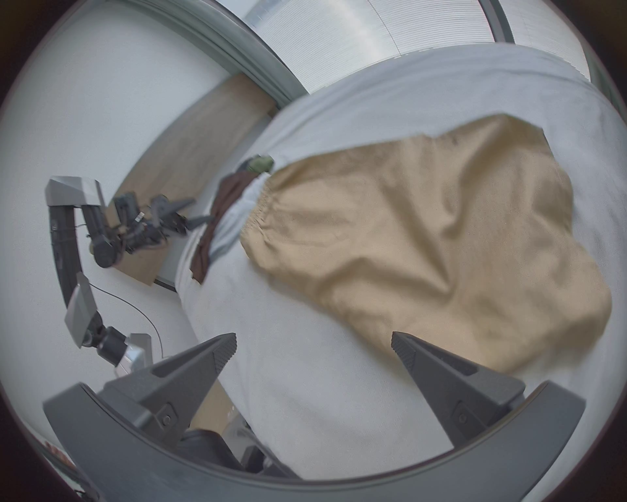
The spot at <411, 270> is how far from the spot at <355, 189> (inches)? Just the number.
5
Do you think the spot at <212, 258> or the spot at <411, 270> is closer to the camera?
spot at <411, 270>
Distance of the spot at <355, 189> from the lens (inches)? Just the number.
9
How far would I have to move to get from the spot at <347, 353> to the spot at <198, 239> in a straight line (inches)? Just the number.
29
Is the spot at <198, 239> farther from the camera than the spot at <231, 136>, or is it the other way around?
spot at <231, 136>
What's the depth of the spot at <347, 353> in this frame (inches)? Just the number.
6
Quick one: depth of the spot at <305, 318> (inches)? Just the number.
8
